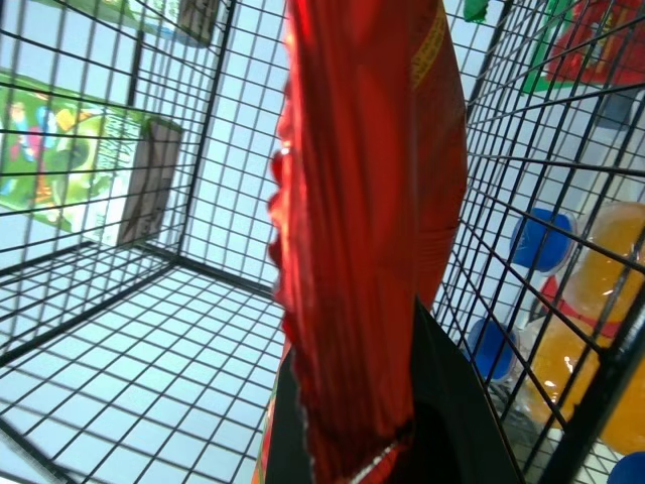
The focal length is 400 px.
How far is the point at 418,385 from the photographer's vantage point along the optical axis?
0.068 m

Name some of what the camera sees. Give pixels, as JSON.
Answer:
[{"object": "red bag", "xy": [363, 231]}]

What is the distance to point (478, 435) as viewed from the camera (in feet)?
0.206
